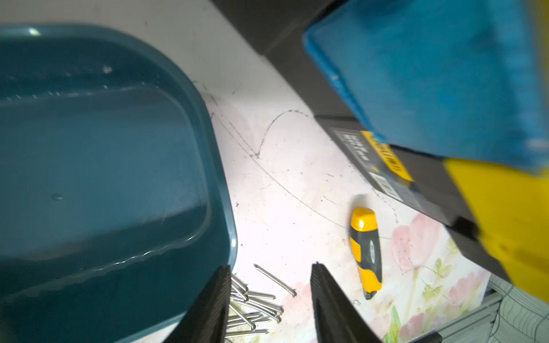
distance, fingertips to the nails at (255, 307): 17.5cm.
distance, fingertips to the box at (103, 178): 14.8cm.
